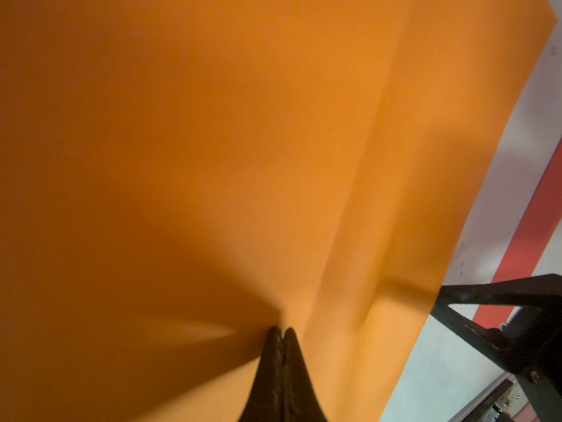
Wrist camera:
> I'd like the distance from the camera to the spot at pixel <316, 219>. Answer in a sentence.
From the viewpoint of this photo, the spot at pixel <316, 219> is 8.9 cm away.
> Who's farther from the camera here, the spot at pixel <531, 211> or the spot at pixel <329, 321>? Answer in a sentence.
Looking at the spot at pixel <531, 211> and the spot at pixel <329, 321>, the one further back is the spot at pixel <531, 211>.
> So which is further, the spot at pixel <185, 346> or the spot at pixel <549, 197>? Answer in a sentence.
Between the spot at pixel <185, 346> and the spot at pixel <549, 197>, the more distant from the lens is the spot at pixel <549, 197>.
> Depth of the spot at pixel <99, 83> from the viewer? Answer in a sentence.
In camera coordinates, the spot at pixel <99, 83> has a depth of 4.8 cm.
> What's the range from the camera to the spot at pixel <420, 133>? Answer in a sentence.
The spot at pixel <420, 133> has a depth from the camera of 9.7 cm.
